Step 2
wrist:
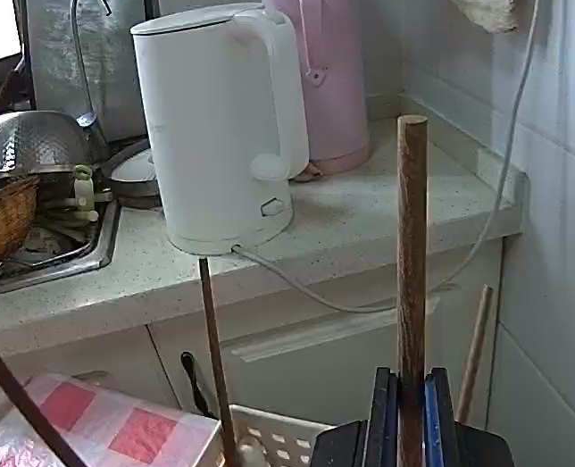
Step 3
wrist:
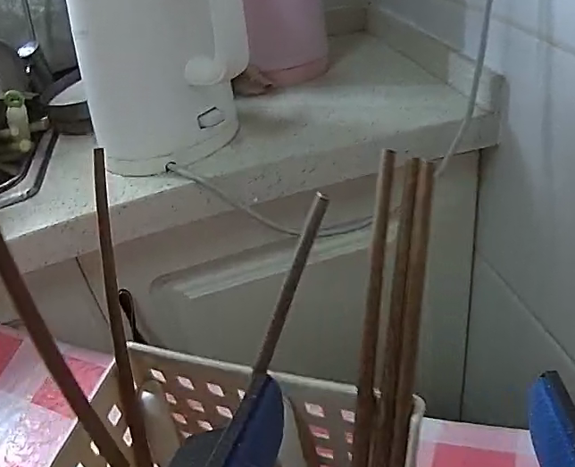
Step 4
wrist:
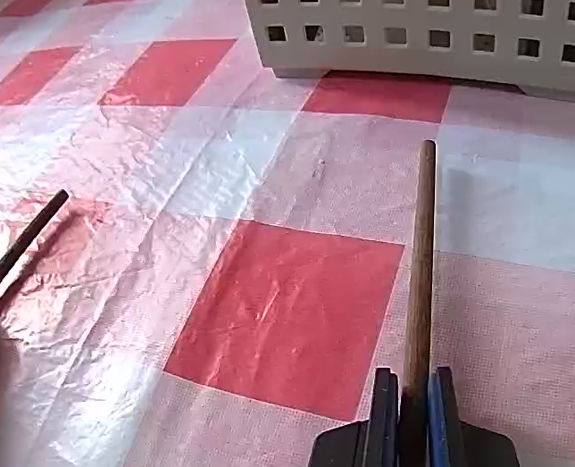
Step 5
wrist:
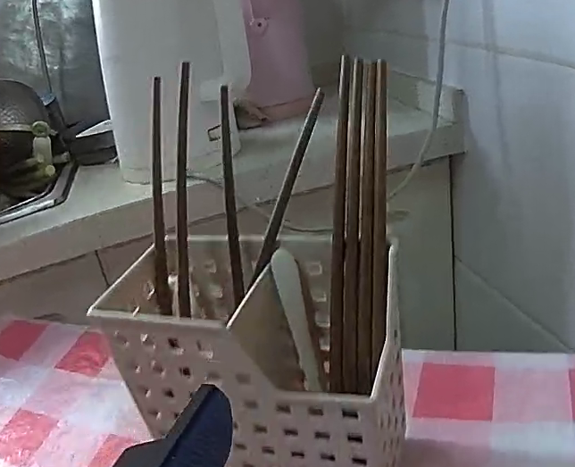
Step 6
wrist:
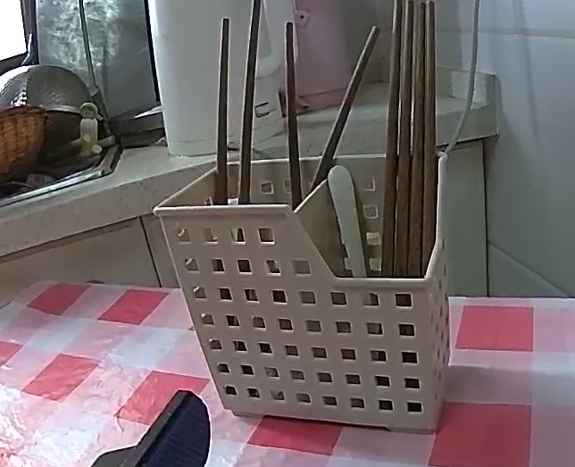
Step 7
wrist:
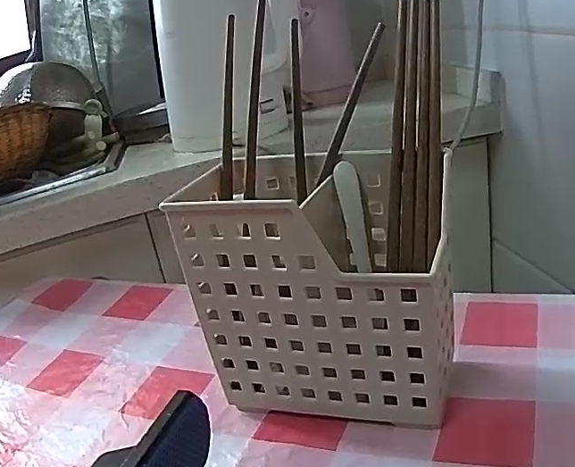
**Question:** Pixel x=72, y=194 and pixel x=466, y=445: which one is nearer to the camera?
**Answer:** The nearer one is pixel x=466, y=445.

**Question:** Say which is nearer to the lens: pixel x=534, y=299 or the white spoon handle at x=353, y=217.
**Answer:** Should be the white spoon handle at x=353, y=217.

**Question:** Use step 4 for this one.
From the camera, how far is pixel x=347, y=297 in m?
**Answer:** It's about 0.156 m away.

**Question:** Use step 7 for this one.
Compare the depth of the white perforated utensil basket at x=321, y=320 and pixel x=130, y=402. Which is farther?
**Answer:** Pixel x=130, y=402 lies farther out.

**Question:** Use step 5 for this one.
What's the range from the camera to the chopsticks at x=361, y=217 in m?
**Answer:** It's 0.288 m away.

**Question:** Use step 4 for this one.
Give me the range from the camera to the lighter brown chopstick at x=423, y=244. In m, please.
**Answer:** The depth is 0.152 m.

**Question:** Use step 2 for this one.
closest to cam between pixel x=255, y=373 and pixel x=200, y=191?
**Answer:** Pixel x=200, y=191, by the look of it.

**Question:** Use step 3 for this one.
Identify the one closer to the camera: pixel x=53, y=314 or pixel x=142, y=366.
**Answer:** Pretty sure it's pixel x=142, y=366.

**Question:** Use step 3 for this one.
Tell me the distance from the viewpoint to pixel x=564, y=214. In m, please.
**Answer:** About 0.467 m.

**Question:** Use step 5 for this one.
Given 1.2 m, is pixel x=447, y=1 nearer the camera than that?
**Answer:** yes

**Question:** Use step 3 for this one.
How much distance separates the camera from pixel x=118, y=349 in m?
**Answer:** 0.250 m, roughly.

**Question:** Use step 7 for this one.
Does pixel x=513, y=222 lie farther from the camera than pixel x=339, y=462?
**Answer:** yes

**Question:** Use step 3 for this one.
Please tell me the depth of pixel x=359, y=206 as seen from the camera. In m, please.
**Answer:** Maybe 0.578 m.

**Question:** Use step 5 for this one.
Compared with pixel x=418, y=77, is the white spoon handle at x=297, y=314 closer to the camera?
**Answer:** yes

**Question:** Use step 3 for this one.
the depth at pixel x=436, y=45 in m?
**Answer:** 0.624 m.

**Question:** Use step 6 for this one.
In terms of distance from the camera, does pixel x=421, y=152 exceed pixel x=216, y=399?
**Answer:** no

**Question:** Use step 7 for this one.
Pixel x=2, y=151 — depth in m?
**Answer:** I'd say 0.633 m.

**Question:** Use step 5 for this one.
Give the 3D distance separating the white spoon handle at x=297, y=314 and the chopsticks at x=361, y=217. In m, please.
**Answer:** It comes to 0.069 m.

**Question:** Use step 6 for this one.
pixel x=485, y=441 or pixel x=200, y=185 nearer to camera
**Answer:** Pixel x=485, y=441 is in front.

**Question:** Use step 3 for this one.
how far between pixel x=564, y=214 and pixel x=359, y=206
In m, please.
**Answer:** It's about 0.211 m.

